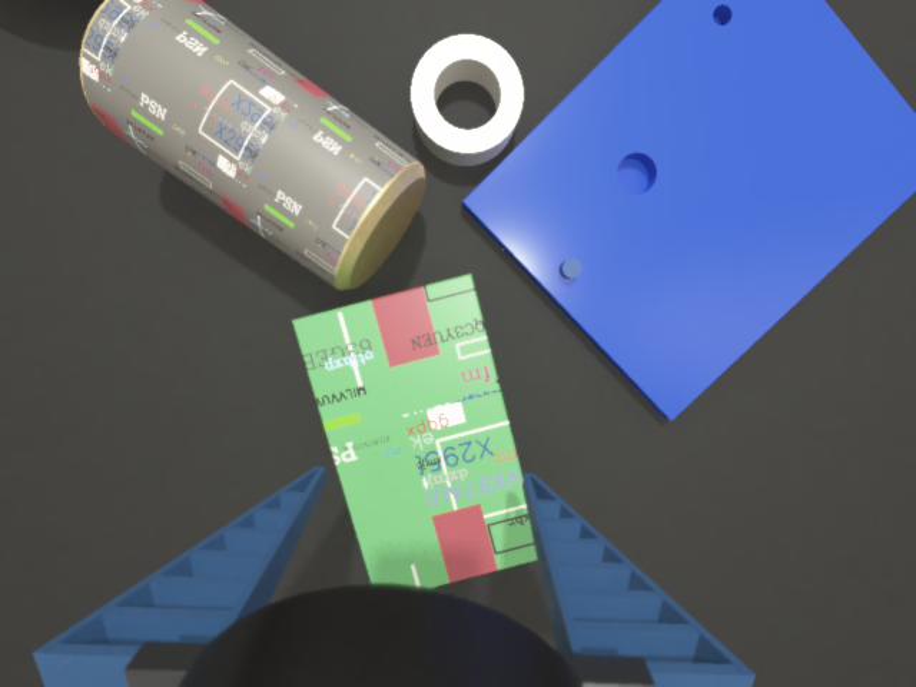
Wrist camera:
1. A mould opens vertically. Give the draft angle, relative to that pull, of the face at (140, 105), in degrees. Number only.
61
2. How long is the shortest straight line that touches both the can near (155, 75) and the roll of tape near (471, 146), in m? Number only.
0.018
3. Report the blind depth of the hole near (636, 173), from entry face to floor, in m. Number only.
0.009
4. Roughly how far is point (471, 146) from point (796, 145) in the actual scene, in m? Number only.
0.165
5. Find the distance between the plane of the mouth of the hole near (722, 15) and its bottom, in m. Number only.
0.008
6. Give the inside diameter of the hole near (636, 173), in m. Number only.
0.021
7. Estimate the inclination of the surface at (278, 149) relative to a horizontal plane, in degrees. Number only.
0
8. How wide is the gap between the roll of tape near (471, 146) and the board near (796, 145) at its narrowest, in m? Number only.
0.005
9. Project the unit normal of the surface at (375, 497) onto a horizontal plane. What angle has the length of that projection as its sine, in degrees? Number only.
0
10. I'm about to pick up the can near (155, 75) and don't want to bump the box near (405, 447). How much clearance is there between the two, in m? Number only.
0.008
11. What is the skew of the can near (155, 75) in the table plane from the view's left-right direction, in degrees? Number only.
35
